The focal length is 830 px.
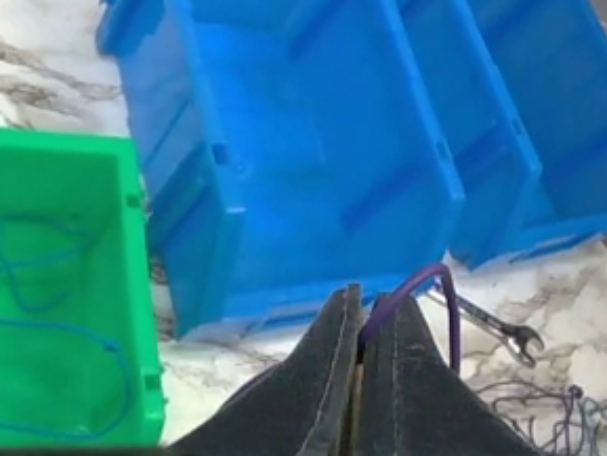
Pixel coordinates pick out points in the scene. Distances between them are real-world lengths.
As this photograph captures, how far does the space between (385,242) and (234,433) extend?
17.08 inches

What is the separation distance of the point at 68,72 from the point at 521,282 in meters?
0.351

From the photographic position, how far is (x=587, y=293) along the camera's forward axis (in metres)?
0.644

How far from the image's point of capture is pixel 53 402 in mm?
427

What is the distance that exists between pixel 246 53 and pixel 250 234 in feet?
0.453

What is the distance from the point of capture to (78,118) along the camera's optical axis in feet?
1.651

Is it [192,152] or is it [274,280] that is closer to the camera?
[192,152]

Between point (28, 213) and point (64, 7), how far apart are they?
0.152m

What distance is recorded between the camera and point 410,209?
0.492 metres

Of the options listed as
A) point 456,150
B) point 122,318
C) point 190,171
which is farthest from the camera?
point 456,150

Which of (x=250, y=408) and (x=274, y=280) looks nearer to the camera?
(x=250, y=408)

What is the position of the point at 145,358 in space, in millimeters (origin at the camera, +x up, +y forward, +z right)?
(-57, 375, -68)

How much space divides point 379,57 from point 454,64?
68mm

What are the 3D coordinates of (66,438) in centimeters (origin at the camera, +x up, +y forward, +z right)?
(-10.3, 42.3, -11.5)

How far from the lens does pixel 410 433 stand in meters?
0.082

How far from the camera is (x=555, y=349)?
604mm

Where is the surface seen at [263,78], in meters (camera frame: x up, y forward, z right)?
(0.103, 0.576, -0.026)

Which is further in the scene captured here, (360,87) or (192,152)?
(360,87)

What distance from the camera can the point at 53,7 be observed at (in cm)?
52.7

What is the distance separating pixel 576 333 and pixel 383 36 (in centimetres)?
28.3

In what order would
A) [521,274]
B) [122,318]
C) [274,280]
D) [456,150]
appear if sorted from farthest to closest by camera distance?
[521,274]
[456,150]
[274,280]
[122,318]

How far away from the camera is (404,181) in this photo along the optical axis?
1.620ft

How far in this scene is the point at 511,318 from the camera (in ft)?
1.953
